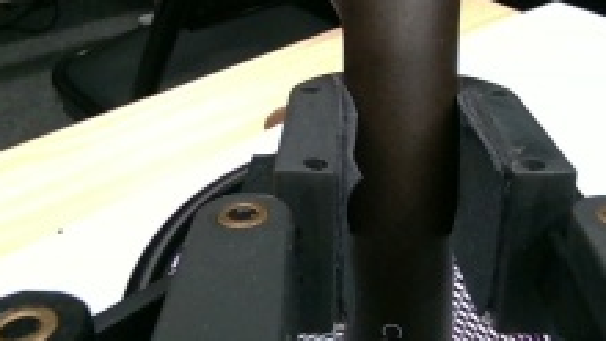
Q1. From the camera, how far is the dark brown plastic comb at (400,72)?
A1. Estimated at 94 millimeters.

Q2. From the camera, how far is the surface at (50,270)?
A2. Estimated at 238 millimeters.

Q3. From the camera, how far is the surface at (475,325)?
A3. Estimated at 149 millimeters.

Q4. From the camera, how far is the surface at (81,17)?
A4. Estimated at 1873 millimeters.

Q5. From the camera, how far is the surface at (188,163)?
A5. Estimated at 320 millimeters.

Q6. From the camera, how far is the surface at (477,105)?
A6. Estimated at 95 millimeters.

